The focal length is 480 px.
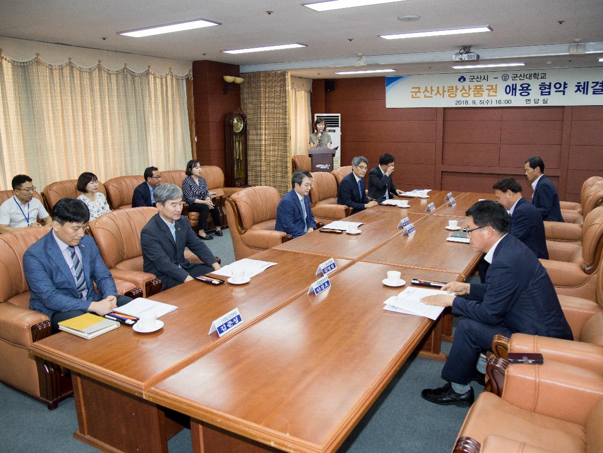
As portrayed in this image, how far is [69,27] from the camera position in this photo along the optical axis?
535 cm

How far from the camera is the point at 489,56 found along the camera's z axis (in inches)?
283

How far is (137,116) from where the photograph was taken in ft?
24.9

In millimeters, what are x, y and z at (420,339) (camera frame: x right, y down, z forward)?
(531, 500, 2102)

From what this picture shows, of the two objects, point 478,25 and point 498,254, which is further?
point 478,25

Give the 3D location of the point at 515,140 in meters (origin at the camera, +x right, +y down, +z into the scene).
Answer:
(4.28, -1.71, 9.41)

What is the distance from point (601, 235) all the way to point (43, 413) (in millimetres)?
3703

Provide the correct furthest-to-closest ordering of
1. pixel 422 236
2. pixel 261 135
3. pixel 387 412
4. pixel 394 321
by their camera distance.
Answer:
1. pixel 261 135
2. pixel 422 236
3. pixel 387 412
4. pixel 394 321

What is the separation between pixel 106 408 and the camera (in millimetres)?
2250

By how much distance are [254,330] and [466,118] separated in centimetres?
890

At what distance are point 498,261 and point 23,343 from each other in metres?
2.57

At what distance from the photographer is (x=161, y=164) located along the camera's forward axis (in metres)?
8.09

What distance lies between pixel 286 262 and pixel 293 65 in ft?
20.3

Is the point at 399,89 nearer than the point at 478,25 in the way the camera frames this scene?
No

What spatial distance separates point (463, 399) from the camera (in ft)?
8.79

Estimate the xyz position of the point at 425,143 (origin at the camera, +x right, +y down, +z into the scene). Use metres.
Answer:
(2.69, -1.80, 10.25)

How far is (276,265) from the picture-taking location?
3.13 meters

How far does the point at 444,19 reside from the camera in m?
5.02

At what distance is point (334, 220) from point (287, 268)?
9.10 ft

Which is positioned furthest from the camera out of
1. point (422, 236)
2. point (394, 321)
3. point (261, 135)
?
point (261, 135)

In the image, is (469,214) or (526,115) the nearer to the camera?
(469,214)

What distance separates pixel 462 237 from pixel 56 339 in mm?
2940

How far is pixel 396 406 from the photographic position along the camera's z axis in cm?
273
